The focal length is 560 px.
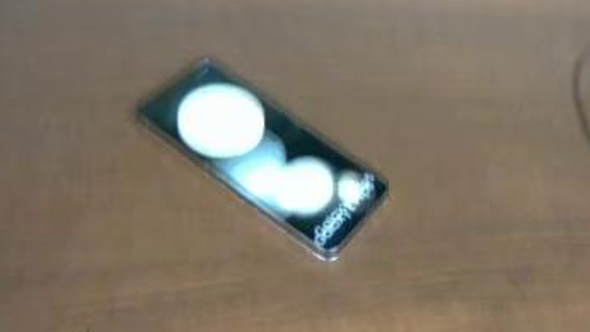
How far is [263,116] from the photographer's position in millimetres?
390

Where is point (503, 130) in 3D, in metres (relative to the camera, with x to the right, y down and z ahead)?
(0.160, -0.028, 0.409)

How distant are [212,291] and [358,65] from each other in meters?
0.214

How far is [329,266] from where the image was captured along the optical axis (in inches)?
12.99

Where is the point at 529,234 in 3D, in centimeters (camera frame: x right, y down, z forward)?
(15.8, 4.6, 35.5)

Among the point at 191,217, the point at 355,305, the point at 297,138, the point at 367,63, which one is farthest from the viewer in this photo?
the point at 367,63

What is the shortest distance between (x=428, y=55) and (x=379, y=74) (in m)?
0.052

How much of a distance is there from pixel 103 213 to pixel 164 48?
0.143m

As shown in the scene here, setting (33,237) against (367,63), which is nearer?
(33,237)

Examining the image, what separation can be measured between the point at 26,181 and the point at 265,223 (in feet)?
0.465

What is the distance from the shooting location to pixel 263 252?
33.2cm

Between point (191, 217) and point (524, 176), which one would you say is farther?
point (524, 176)

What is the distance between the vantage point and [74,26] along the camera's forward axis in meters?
0.427

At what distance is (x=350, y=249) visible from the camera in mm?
338

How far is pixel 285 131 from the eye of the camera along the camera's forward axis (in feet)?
1.260

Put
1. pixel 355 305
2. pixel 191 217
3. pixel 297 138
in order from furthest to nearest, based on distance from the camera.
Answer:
pixel 297 138, pixel 191 217, pixel 355 305

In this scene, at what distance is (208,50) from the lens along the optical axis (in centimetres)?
42.8

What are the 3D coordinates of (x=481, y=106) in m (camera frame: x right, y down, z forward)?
(0.146, -0.047, 0.422)

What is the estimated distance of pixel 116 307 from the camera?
0.306 metres

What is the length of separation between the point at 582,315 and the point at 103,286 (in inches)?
11.18

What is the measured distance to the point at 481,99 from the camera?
0.426 metres

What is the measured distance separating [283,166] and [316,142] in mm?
31

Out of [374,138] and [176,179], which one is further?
[374,138]
